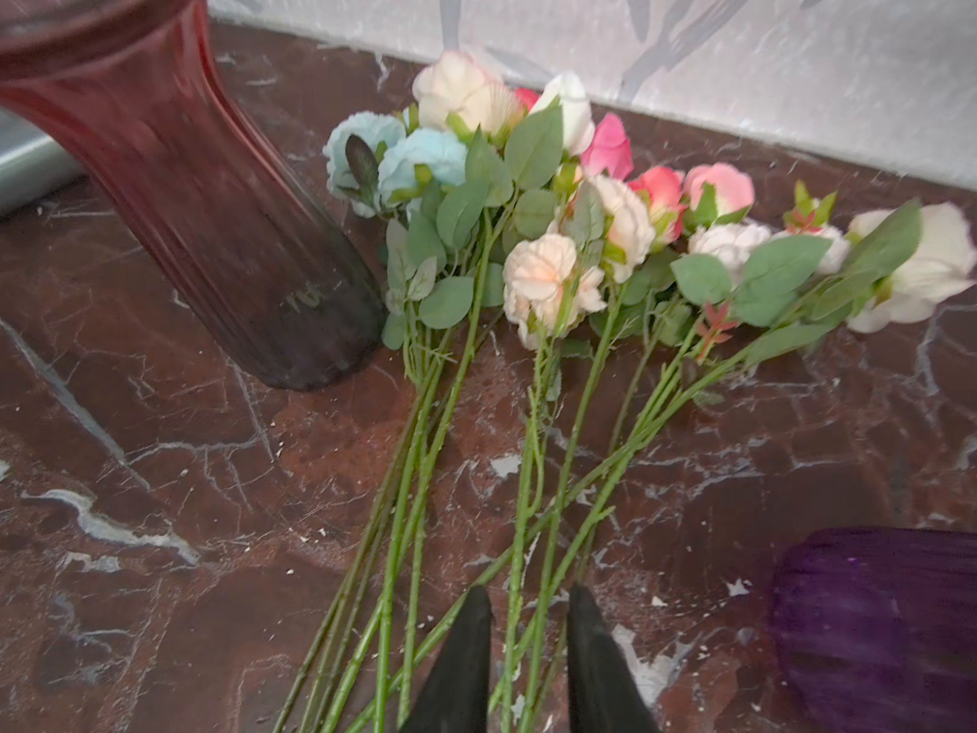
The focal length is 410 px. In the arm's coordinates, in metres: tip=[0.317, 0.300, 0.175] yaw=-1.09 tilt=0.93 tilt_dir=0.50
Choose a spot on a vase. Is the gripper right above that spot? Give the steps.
Vase: pixel (105, 69)
Where the gripper would land: (526, 596)
Gap right in the picture ≈ -0.118 m
Gap up in the picture ≈ 0.129 m
Picture right, in the arm's axes = (cos(yaw), sin(yaw)) = (cos(-1.09), sin(-1.09)) = (0.462, -0.887)
Picture up, in the arm's axes = (-sin(yaw), cos(yaw)) = (0.887, 0.462)
Move = gap right × picture right + gap up × picture up = -0.118 × (0.462, -0.887) + 0.129 × (0.887, 0.462) = (0.060, 0.164) m
Goal = tip + move = (0.317, 0.300) + (0.060, 0.164) = (0.377, 0.464) m
Distance to move = √(0.060² + 0.164²) = 0.175 m
Lined up (within 0.02 m)? 0.175 ≥ 0.02, so no
